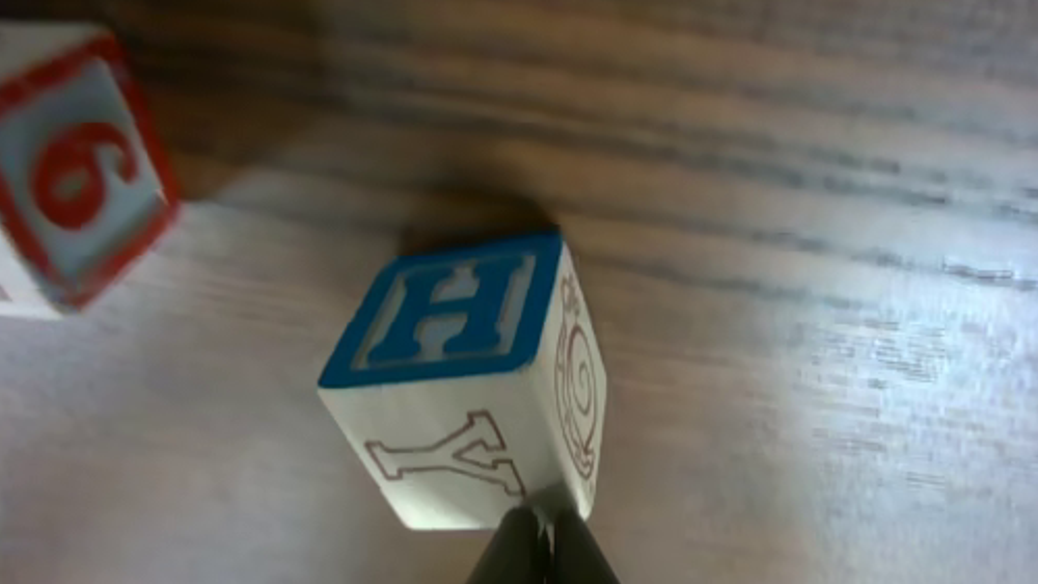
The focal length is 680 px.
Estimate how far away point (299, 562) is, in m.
0.175
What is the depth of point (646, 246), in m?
0.100
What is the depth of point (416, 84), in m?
0.090
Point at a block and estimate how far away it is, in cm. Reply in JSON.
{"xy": [466, 370], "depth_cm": 8.2}
